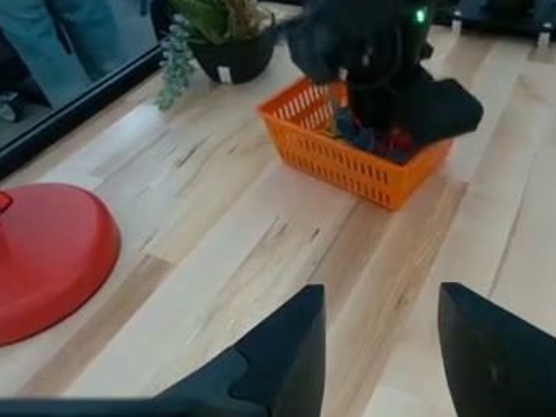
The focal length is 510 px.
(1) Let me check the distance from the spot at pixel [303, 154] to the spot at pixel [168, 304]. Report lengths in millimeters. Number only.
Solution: 168
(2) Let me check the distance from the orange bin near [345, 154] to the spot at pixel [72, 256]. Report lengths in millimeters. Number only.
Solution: 214
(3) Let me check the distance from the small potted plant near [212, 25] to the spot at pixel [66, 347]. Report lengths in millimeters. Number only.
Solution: 338
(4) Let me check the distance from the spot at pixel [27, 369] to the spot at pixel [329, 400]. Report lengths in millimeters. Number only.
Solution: 200
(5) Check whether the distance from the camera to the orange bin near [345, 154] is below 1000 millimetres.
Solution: yep
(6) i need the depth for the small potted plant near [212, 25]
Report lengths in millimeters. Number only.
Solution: 531
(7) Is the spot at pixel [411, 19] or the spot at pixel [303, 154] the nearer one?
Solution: spot at pixel [411, 19]
